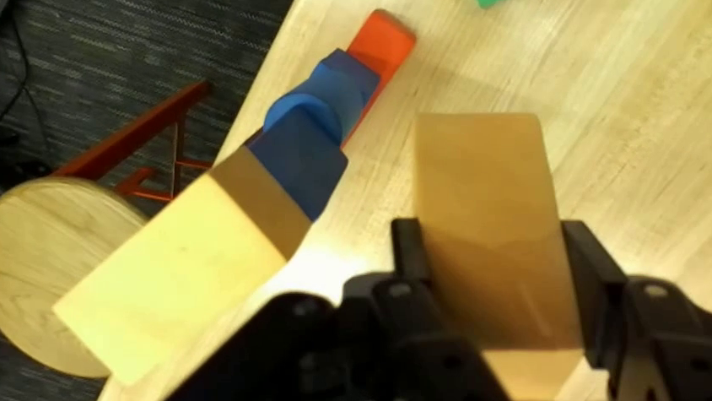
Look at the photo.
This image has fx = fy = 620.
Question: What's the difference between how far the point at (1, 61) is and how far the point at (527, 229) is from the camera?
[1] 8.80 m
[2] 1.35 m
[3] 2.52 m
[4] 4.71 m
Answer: [2] 1.35 m

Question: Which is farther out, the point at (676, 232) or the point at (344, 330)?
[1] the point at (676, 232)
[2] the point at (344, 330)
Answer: [1] the point at (676, 232)

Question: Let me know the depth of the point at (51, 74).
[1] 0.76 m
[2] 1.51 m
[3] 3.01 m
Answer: [2] 1.51 m

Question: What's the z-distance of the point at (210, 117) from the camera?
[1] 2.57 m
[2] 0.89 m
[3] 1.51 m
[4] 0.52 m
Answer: [3] 1.51 m

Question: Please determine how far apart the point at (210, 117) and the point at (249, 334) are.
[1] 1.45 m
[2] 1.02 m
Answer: [1] 1.45 m

